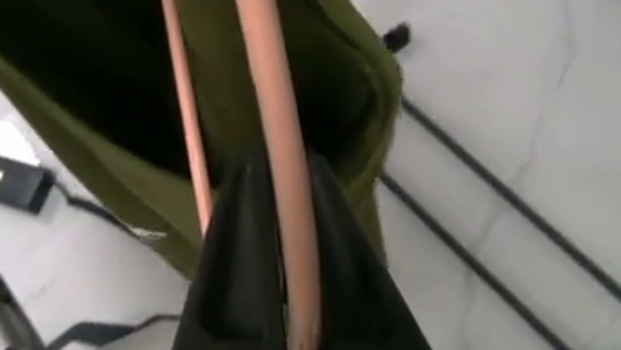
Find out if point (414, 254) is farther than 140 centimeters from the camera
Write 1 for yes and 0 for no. 0
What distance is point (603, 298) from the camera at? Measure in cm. 109.2 centimeters
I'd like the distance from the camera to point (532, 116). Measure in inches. 48.2 inches
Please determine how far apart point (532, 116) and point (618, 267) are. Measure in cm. 31.6 centimeters
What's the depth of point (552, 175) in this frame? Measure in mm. 1179 millimeters
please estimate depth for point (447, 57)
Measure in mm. 1279 millimeters
